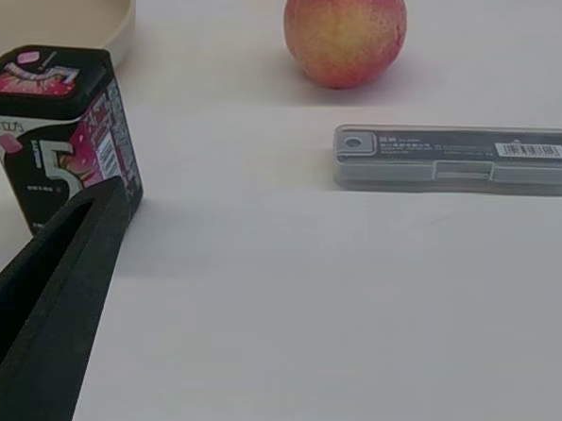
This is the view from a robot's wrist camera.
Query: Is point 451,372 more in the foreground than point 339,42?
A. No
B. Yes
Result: B
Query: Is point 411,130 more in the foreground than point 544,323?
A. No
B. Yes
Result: A
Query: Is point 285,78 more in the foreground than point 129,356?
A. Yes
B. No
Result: B
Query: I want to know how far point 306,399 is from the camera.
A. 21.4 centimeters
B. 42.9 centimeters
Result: A
